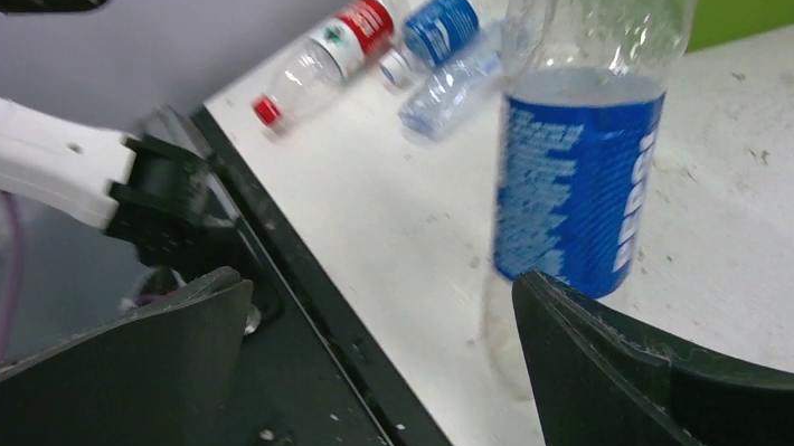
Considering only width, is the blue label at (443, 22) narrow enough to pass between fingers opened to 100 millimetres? yes
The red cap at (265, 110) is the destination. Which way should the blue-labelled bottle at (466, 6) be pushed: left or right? left
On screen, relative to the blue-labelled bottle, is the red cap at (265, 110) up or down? down
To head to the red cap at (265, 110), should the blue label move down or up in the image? down
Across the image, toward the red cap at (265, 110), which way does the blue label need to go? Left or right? left
